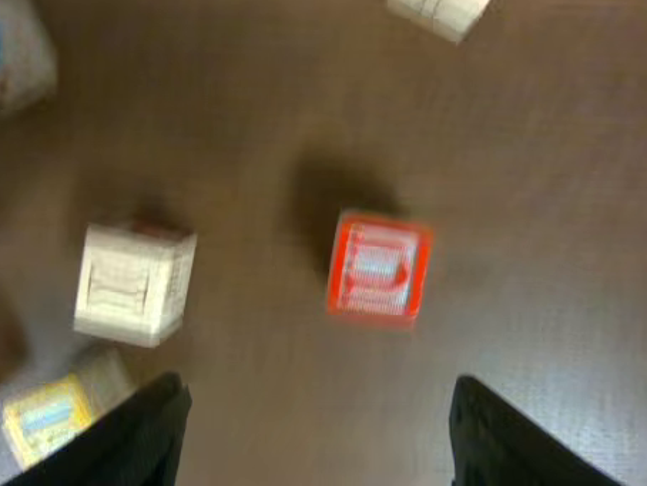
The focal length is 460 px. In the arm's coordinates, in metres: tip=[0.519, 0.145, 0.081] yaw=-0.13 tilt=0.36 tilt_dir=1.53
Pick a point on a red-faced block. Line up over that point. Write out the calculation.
Red-faced block: at (376, 267)
Going straight down, the gripper lands at: (323, 300)
Offset right in the picture ≈ 0.018 m
Offset up in the picture ≈ 0.017 m
Picture right, in the arm's axes = (cos(yaw), sin(yaw)) = (cos(-0.13), sin(-0.13)) = (0.992, -0.130)
Picture up, in the arm's axes = (-sin(yaw), cos(yaw)) = (0.130, 0.992)
Move = offset right × picture right + offset up × picture up = 0.018 × (0.992, -0.130) + 0.017 × (0.130, 0.992) = (0.020, 0.015) m
Target = tip + move = (0.519, 0.145) + (0.020, 0.015) = (0.539, 0.160) m
Distance to move = √(0.020² + 0.015²) = 0.025 m
Lined up already (within 0.02 m)? 0.025 ≥ 0.02, so no
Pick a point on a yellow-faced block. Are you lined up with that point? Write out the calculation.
Yellow-faced block: at (56, 415)
Going straight down, the gripper lands at: (323, 300)
Offset right in the picture ≈ -0.093 m
Offset up in the picture ≈ -0.036 m
Picture right, in the arm's axes = (cos(yaw), sin(yaw)) = (cos(-0.13), sin(-0.13)) = (0.992, -0.130)
Picture up, in the arm's axes = (-sin(yaw), cos(yaw)) = (0.130, 0.992)
Move = offset right × picture right + offset up × picture up = -0.093 × (0.992, -0.130) + (-0.036) × (0.130, 0.992) = (-0.097, -0.024) m
Target = tip + move = (0.519, 0.145) + (-0.097, -0.024) = (0.422, 0.121) m
Distance to move = √((-0.097)² + (-0.024)²) = 0.100 m
Lined up (within 0.02 m)? 0.100 ≥ 0.02, so no
